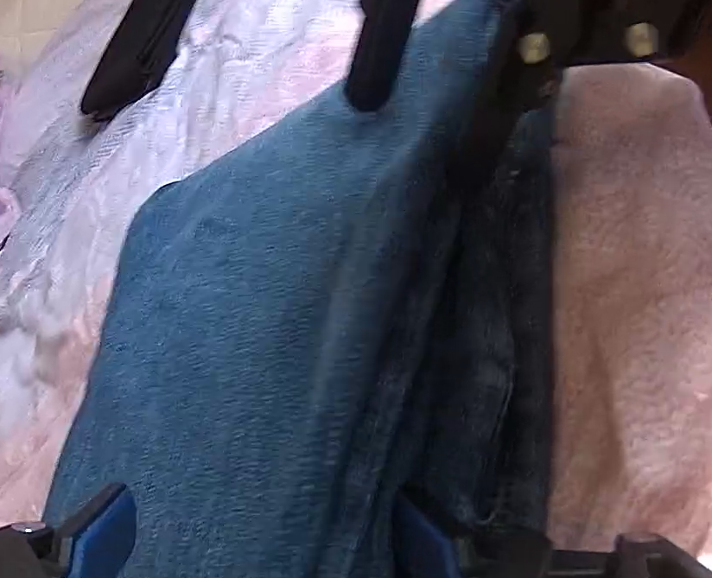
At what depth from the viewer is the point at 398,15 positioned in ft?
0.621

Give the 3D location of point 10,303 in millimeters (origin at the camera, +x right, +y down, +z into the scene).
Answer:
(-478, 12, 810)

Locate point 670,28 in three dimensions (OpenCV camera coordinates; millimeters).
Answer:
(72, -60, 126)

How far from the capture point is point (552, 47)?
0.473 feet

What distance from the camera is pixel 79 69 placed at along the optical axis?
3.319 feet

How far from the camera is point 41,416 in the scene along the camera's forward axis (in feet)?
1.898

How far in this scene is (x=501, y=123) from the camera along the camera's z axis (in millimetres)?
163

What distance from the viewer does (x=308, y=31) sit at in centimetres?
42.2

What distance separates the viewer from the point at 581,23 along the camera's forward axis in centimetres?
13.5

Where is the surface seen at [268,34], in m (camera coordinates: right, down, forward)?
(-0.063, -0.198, 0.470)

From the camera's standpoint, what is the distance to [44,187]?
3.032ft

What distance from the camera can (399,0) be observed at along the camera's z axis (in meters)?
0.186
